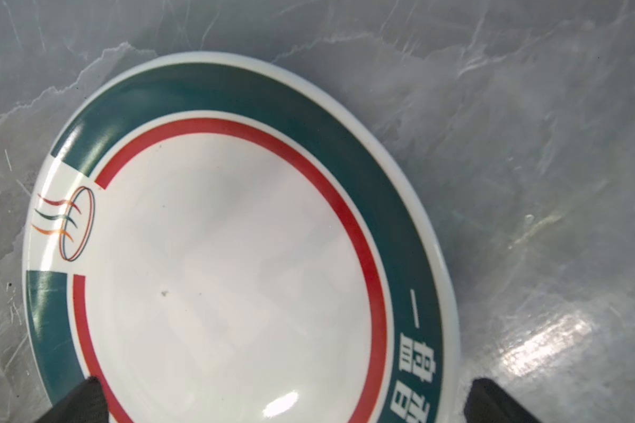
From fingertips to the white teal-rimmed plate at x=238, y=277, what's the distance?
About 62 mm.

